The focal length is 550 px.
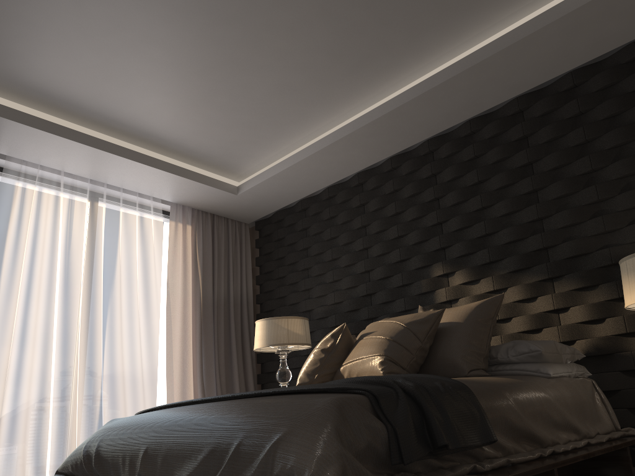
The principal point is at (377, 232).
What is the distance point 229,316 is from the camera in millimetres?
5400

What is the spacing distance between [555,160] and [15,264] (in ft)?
12.6

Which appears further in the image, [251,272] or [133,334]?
[251,272]

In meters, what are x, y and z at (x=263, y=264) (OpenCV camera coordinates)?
(-1.19, 0.33, 5.67)

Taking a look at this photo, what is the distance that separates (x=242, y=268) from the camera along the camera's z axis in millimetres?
5711

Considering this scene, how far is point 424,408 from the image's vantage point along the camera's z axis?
1.87 m

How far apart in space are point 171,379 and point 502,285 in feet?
9.85

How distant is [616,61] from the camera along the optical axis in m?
3.37

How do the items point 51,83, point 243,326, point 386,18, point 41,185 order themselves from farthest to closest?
point 243,326 > point 41,185 > point 51,83 > point 386,18

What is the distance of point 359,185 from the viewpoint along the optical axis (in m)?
4.85

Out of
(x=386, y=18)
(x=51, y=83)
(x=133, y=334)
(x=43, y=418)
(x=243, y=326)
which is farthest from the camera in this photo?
(x=243, y=326)

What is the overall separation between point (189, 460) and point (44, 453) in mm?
2608

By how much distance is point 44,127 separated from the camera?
149 inches

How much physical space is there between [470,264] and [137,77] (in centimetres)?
257

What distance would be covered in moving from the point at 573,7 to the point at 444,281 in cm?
199

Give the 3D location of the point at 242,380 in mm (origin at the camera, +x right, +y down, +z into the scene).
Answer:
(-1309, 1427, 5268)

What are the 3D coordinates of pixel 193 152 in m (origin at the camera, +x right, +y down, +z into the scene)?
(-1.57, -0.68, 4.64)

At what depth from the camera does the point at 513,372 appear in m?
2.98

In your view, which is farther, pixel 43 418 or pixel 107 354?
pixel 107 354

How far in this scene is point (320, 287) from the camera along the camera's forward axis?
4936mm

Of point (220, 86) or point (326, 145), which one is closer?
point (220, 86)

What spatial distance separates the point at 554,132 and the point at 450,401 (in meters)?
2.18

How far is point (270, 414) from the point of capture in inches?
70.2
